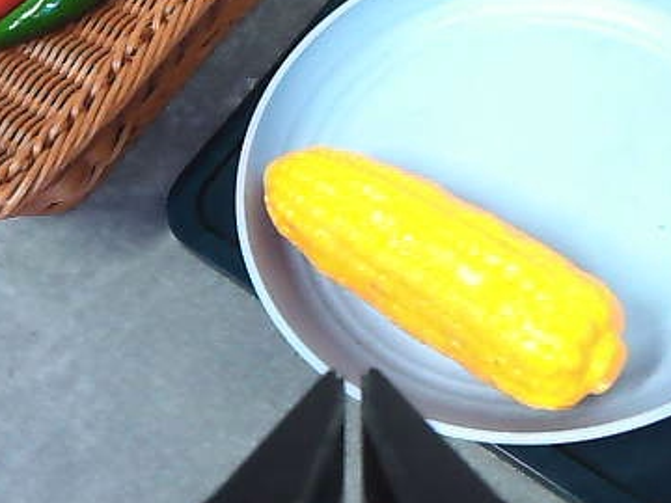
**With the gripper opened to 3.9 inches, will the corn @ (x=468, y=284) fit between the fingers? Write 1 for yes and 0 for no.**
1

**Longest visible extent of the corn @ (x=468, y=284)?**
5.1 inches

